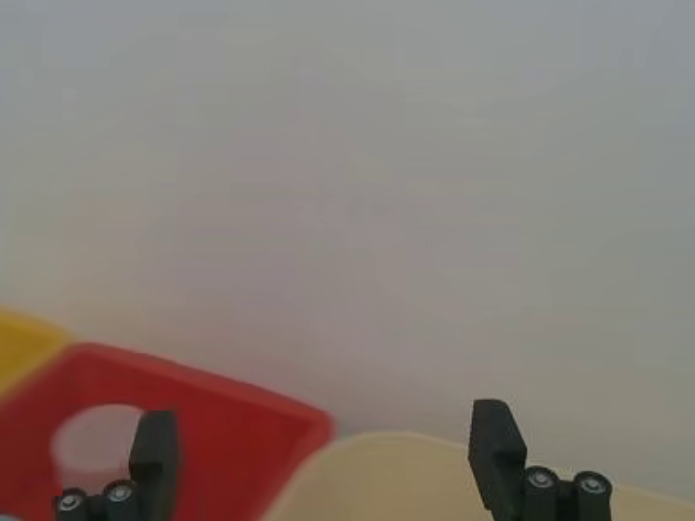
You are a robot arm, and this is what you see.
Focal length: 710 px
Prompt: Which is closer to where the photo was taken from, the point at [58, 372] or the point at [674, 170]?
Response: The point at [674, 170].

Prompt: Which is closer to where the photo was taken from, the point at [536, 432] or the point at [199, 350]?
Response: The point at [536, 432].

Prompt: How far from the camera would you say the point at [417, 90] is?
Response: 14.3 inches.

Prompt: What's the z-distance of the point at [322, 218] from the camera?
Response: 16.2 inches.

Prompt: the depth at the point at [515, 313]?
Response: 15.4 inches.

Prompt: What is the Euclidean distance between the point at [322, 218] and the point at [58, 372]?
Response: 7.3 inches.

Prompt: distance from the point at [417, 90] to the point at [199, 350]?
Response: 9.3 inches.

